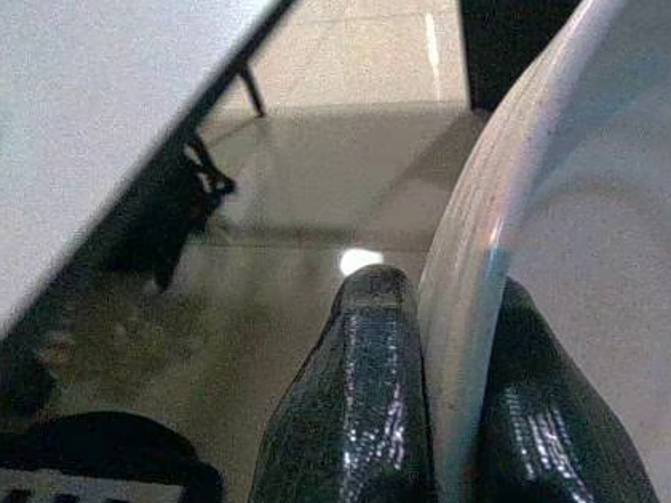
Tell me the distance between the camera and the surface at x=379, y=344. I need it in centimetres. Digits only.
6.8
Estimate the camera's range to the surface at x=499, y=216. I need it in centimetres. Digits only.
6.2
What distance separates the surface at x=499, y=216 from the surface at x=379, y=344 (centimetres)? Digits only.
1.8
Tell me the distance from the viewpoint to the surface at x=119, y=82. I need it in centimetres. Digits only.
35.1
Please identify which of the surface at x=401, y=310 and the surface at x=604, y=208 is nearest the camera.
surface at x=401, y=310
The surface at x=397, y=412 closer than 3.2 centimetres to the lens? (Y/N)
N
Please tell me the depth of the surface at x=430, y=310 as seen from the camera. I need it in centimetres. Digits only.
7.5
